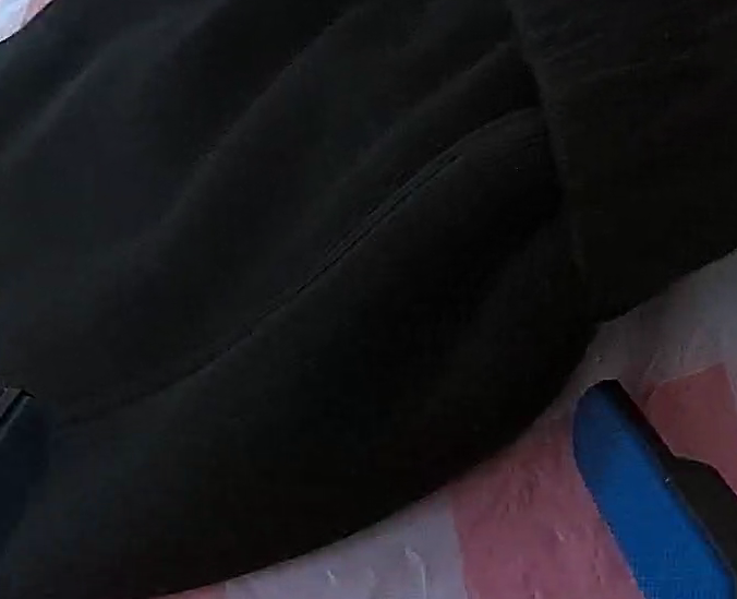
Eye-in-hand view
camera-to-point (82, 374) distance	18 centimeters.
farther of point (672, 314) and point (94, 314)	Point (94, 314).
farther one between point (471, 433) and point (14, 294)	Point (14, 294).
distance from camera to point (60, 165)	22 centimeters.
distance point (471, 433) to point (14, 294)	17 centimeters.
